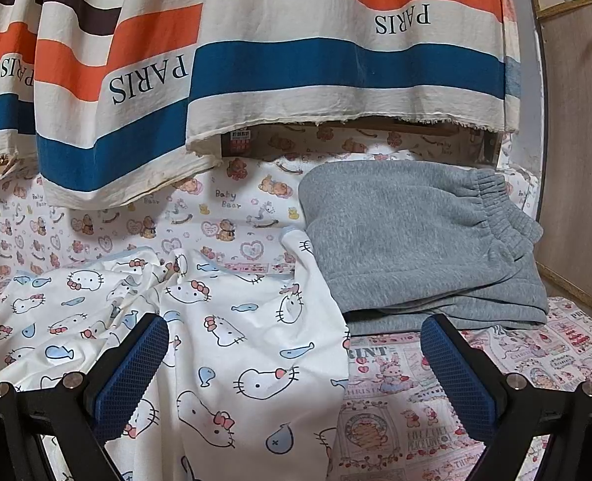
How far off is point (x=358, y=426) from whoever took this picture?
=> around 0.171m
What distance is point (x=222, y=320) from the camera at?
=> around 0.284m
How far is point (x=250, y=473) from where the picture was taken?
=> around 0.129m
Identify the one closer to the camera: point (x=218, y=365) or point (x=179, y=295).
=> point (x=218, y=365)
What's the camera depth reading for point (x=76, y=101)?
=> around 0.322m
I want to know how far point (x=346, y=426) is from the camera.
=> around 0.172m
